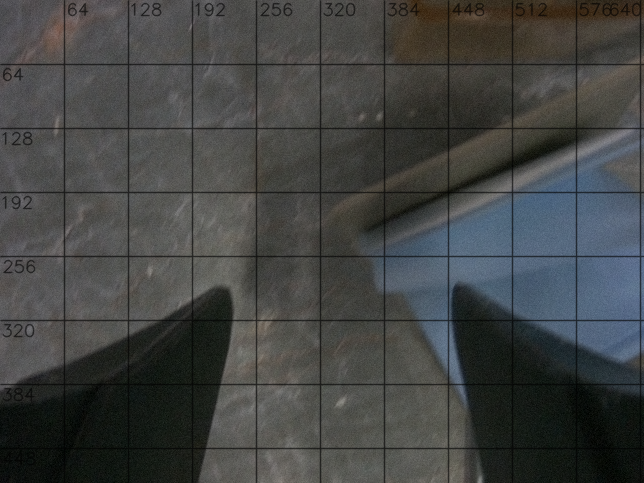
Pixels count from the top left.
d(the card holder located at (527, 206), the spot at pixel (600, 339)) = 0.064 m
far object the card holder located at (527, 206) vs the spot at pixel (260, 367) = the spot at pixel (260, 367)
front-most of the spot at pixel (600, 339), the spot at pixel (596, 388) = the spot at pixel (596, 388)
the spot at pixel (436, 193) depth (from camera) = 0.149 m
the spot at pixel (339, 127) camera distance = 0.185 m
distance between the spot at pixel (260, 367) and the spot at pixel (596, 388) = 0.162 m
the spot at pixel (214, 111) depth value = 0.186 m
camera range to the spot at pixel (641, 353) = 0.161 m
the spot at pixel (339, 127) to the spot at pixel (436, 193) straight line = 0.058 m
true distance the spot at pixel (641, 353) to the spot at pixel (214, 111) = 0.198 m
